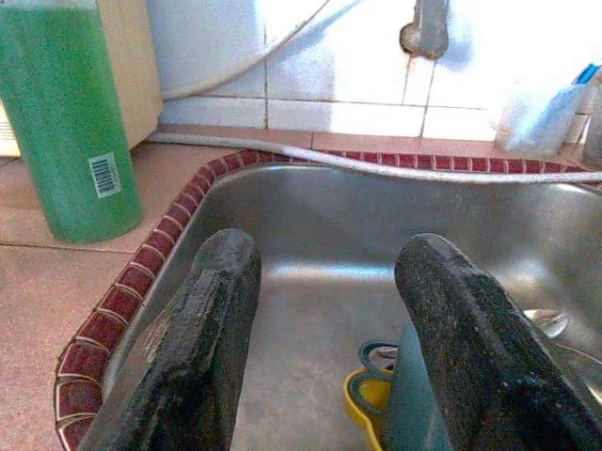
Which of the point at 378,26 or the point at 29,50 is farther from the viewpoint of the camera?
the point at 378,26

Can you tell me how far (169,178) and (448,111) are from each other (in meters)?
0.321

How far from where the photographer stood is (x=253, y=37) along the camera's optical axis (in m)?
0.410

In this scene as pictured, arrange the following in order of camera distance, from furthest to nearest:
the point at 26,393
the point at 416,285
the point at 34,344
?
the point at 34,344 → the point at 26,393 → the point at 416,285

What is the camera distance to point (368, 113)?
1.474 ft

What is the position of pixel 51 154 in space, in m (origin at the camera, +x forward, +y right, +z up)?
(0.209, -0.141, 0.038)

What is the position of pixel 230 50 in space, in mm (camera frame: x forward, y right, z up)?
(417, -83, 190)

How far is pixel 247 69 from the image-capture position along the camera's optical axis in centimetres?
42.6

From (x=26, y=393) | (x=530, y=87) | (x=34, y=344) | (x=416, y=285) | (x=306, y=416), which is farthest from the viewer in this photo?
(x=530, y=87)

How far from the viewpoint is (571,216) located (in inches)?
15.14

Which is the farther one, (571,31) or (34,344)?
(571,31)

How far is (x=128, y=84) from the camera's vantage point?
12.51 inches

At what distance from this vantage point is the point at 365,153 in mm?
405

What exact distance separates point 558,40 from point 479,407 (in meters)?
0.472

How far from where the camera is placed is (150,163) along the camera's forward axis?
0.353 meters

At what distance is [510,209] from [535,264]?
0.240ft

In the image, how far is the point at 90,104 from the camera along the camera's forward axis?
20.9 cm

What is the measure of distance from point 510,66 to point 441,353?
0.440m

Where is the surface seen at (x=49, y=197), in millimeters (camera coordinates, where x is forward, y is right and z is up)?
(224, -153, 15)

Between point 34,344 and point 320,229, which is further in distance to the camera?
point 320,229

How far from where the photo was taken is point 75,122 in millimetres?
206

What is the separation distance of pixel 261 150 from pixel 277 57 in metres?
0.111

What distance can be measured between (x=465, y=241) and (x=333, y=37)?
27.1 cm
